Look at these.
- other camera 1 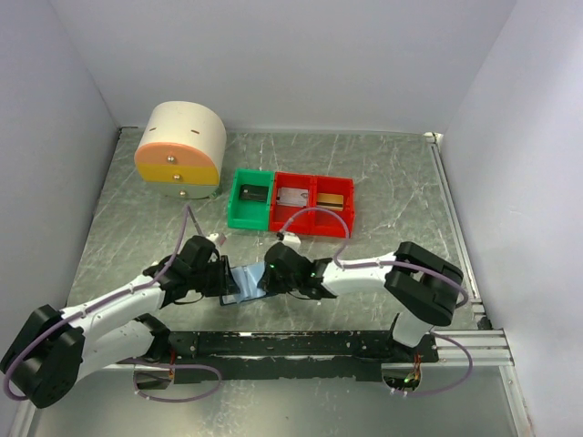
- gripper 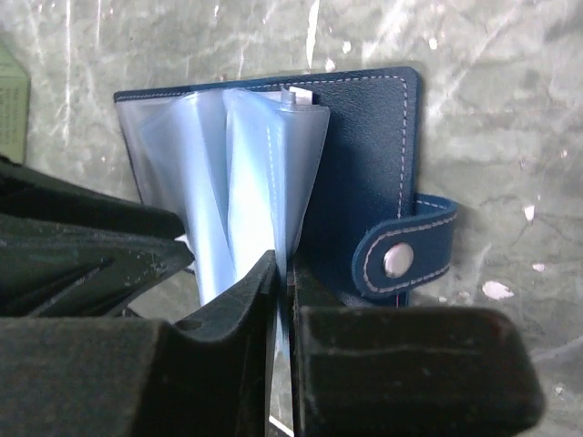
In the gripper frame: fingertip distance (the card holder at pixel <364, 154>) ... 2.1 inches
